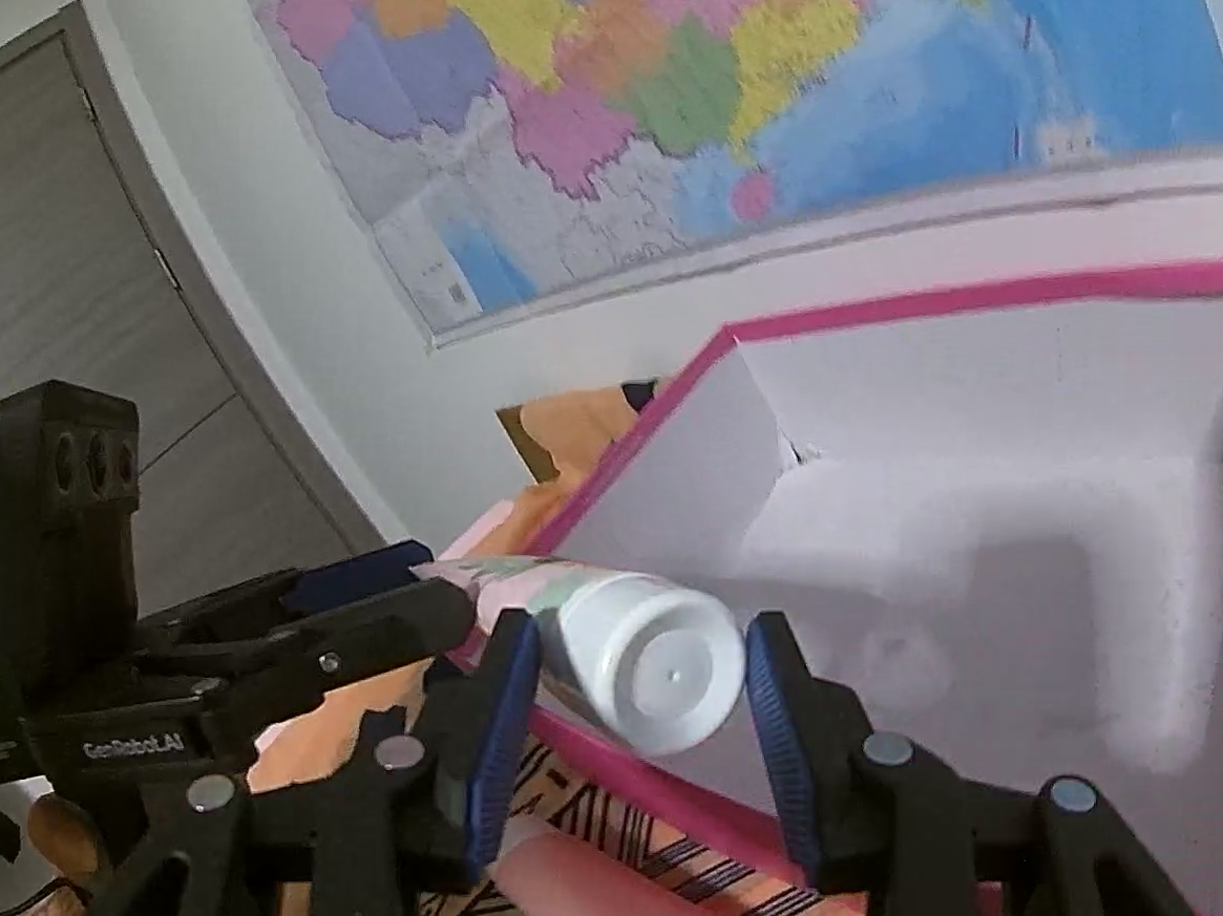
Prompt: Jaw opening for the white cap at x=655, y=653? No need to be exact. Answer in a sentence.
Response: To grasp the white cap at x=655, y=653, the gripper must open about 3 cm.

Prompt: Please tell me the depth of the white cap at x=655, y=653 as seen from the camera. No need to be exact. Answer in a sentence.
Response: The white cap at x=655, y=653 has a depth from the camera of 11 cm.

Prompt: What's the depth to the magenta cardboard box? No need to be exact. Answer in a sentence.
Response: The distance between the lens and the magenta cardboard box is 27 cm.

